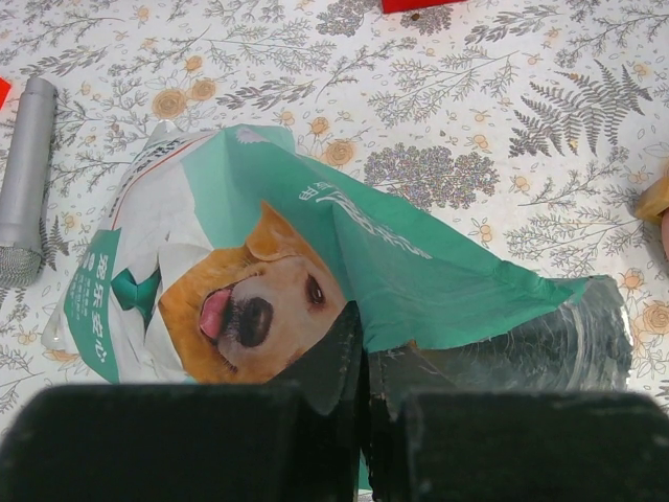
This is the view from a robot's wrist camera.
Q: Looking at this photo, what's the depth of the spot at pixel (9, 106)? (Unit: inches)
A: 21.7 inches
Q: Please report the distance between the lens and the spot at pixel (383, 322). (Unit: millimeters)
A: 119 millimeters
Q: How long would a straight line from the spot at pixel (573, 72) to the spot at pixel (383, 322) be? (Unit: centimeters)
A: 45.0 centimeters
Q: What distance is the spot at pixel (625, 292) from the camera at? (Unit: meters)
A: 0.377 meters
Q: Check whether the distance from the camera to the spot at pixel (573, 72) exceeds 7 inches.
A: yes
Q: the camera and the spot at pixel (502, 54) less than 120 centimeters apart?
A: yes
